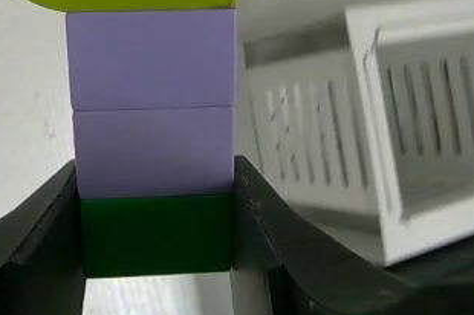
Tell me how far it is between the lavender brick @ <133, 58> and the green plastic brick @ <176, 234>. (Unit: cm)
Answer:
Best guess: 3.9 cm.
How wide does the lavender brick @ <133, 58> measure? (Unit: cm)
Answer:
1.9 cm or so.
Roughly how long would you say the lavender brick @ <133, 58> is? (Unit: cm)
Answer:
Around 3.1 cm, longest side.
